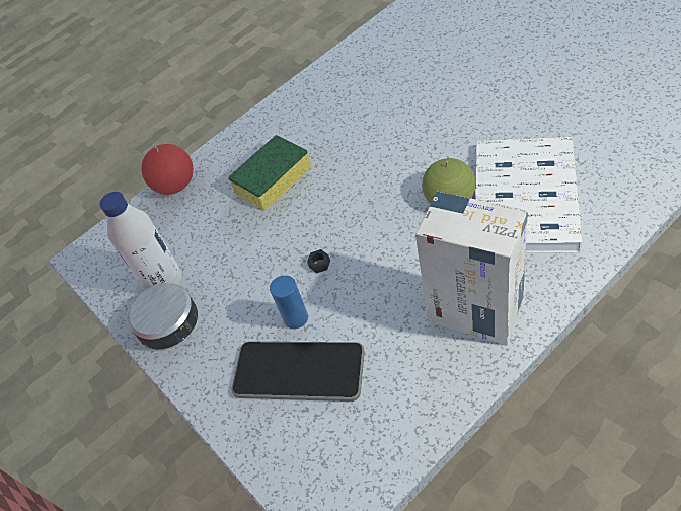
Distance from camera: which is greater, the point at (x=629, y=68) or the cylinder at (x=289, y=301)?
Answer: The point at (x=629, y=68).
At what distance from the camera does the book at (x=534, y=188) appear?
Answer: 35.0 in.
Farther one, the box at (x=472, y=265) or the nut at (x=317, y=257)?
Answer: The nut.
Estimate depth: the point at (x=528, y=202).
Answer: 34.5 in.
How far from the camera would you say the point at (x=425, y=37) is?
Answer: 45.5 in.
Say the depth of the point at (x=134, y=177).
Answer: 88.4 in.
What's the distance to the point at (x=112, y=225) from the camera position?
Answer: 32.2 in.
